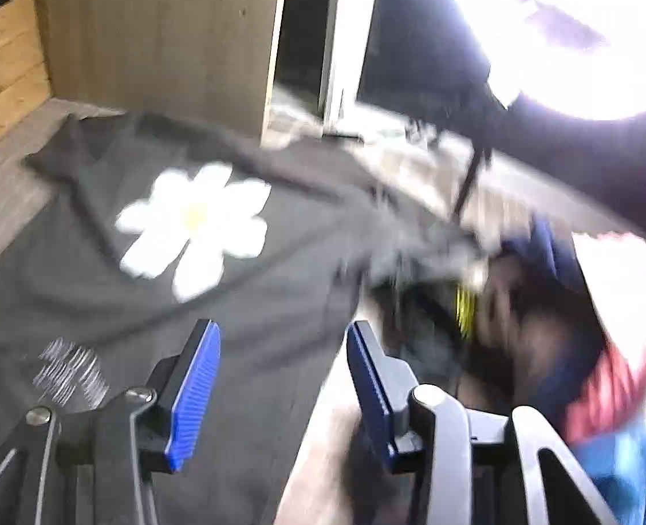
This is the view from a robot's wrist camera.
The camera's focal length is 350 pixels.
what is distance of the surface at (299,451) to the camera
307 mm
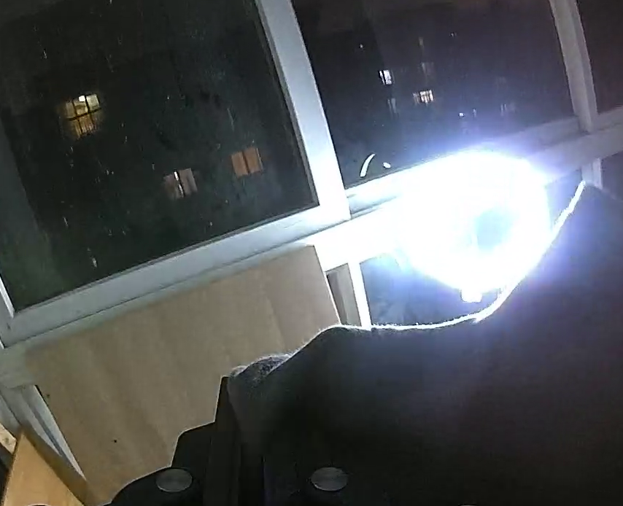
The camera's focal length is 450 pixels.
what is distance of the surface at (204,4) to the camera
666 mm
